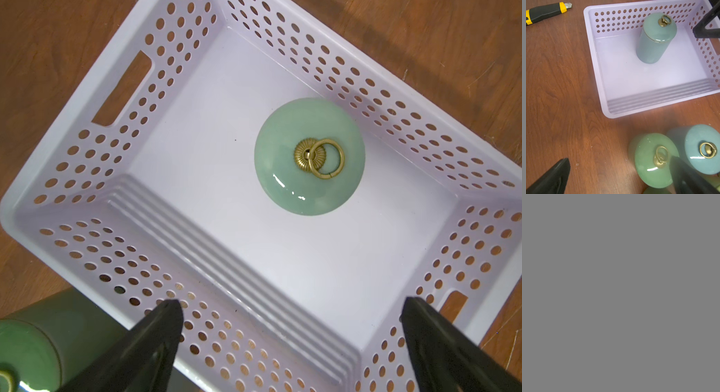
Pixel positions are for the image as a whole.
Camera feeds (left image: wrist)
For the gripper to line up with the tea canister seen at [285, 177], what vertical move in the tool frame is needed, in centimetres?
Up by 1.8 centimetres
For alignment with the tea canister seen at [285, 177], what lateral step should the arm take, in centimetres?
Left by 0.7 centimetres
